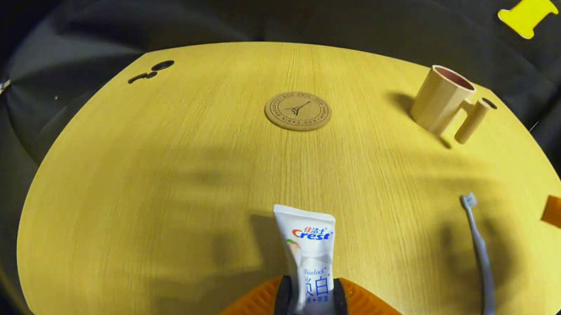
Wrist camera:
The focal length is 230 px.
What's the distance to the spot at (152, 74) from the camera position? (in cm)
About 39 centimetres.
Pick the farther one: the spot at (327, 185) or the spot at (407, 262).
The spot at (327, 185).
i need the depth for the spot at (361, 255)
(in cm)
About 17 centimetres.
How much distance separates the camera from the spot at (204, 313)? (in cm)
About 13 centimetres.
